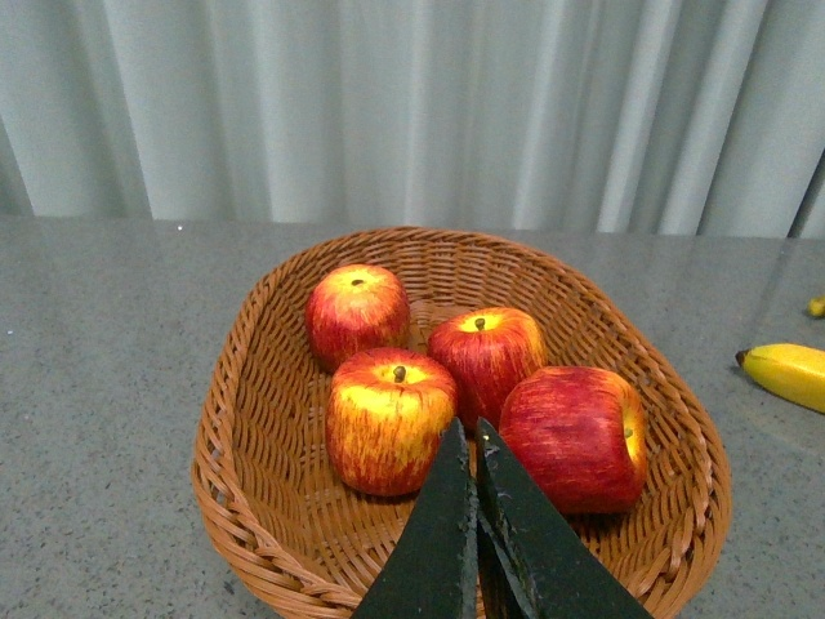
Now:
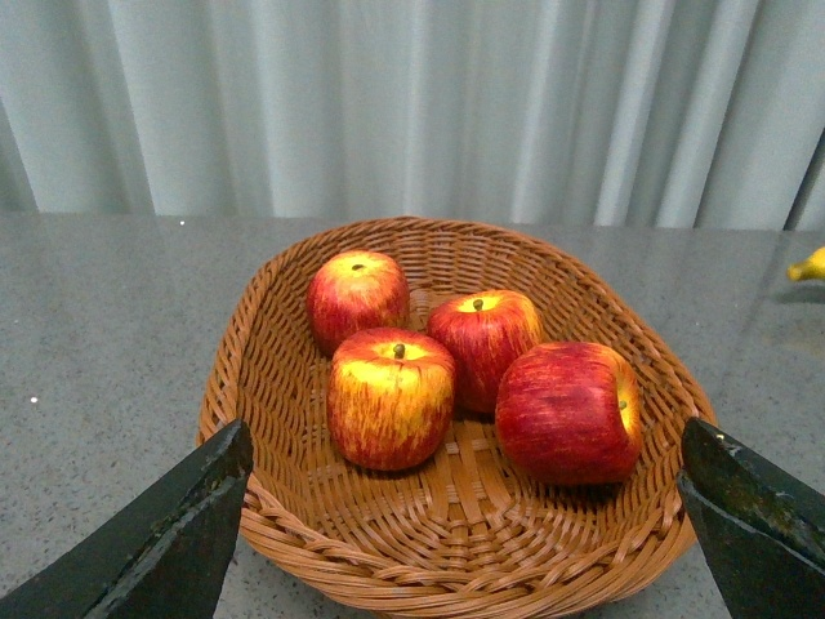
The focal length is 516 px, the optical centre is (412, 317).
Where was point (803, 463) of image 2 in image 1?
[810, 486]
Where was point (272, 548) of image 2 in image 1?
[268, 592]
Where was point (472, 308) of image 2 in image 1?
[474, 328]
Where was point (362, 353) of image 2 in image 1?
[362, 377]
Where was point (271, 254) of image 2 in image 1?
[269, 264]
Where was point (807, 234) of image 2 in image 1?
[811, 242]
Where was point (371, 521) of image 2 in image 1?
[370, 550]
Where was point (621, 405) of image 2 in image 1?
[627, 433]
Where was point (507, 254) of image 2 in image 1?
[509, 266]
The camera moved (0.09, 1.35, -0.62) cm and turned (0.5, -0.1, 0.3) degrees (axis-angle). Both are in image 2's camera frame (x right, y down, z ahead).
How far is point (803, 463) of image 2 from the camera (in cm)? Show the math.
Same point in image 1: (810, 486)
Lens distortion: small
Corrected for the turn = (810, 486) rotated by (-0.5, 0.1, -0.3) degrees = (813, 489)
Parallax in y = 489 - 463 = 26 px
Pixels from centre = 489 - 317 = 172 px
Depth = (focal length × move down - pixels from centre × move ahead) / parallax = (516 × 1.35 - 172 × (-0.62)) / 26 = (696.6 - (-106.64)) / 26 = 803.24 / 26 = 30.9 cm
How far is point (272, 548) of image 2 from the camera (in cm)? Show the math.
Same point in image 1: (268, 592)
Lens distortion: small
Corrected for the turn = (268, 592) rotated by (-0.5, 0.1, -0.3) degrees = (270, 598)
Parallax in y = 598 - 548 = 50 px
Pixels from centre = 598 - 317 = 281 px
Depth = (focal length × move down - pixels from centre × move ahead) / parallax = (516 × 1.35 - 281 × (-0.62)) / 50 = (696.6 - (-174.22)) / 50 = 870.82 / 50 = 17.4 cm
